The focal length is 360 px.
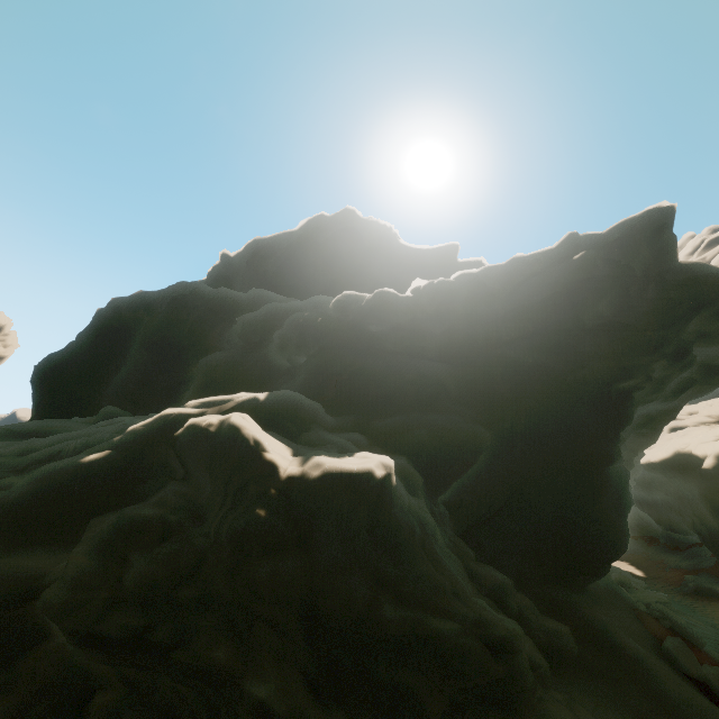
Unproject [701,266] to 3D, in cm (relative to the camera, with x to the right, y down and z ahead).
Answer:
(1444, -391, 1517)

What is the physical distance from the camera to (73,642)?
19.6 feet

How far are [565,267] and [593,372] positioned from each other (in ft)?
15.2

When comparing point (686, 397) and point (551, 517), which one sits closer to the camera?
point (551, 517)

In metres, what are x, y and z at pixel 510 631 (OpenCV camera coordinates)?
(3.22, 5.80, 7.66)

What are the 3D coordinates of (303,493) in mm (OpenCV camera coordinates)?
(-1128, 2723, 7293)

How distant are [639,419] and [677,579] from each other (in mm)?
22226

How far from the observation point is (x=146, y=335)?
26281 millimetres

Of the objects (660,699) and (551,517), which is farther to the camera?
(551,517)

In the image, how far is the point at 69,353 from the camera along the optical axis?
94.4 ft

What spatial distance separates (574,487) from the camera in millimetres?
12734

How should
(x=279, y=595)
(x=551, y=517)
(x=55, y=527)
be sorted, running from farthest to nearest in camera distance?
1. (x=551, y=517)
2. (x=55, y=527)
3. (x=279, y=595)

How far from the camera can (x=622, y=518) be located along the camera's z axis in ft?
42.2

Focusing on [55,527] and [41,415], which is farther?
[41,415]

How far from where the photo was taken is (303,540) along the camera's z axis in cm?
705

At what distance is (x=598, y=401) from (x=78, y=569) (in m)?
16.9

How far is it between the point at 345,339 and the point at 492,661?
1298 cm

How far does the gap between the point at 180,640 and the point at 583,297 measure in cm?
1716

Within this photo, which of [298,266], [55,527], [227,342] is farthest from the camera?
[298,266]

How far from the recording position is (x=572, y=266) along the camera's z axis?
51.0ft

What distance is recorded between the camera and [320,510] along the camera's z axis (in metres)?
7.03

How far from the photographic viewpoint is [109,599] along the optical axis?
647cm

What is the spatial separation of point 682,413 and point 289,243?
160 feet
